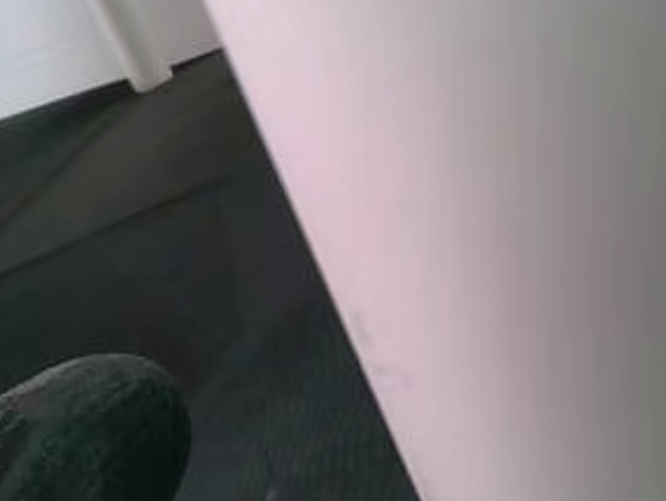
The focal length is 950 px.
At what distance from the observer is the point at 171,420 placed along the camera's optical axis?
0.092 metres

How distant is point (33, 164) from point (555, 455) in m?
0.404

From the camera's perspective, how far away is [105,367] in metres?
0.088

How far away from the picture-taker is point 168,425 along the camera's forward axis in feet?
0.300

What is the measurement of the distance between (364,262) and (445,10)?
0.018m

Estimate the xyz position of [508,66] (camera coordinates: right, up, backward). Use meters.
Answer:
(0.008, 0.009, -0.044)

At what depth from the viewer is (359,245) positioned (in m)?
0.057

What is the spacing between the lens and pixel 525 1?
42mm

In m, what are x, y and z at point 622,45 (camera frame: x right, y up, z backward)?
(0.013, 0.009, -0.042)

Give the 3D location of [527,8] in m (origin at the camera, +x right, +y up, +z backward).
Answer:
(0.009, 0.011, -0.042)

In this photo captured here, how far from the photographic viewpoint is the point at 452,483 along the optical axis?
6.1cm

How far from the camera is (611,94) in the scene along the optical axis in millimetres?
43

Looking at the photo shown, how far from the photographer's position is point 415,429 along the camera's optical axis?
62 millimetres

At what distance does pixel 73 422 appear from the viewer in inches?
3.08
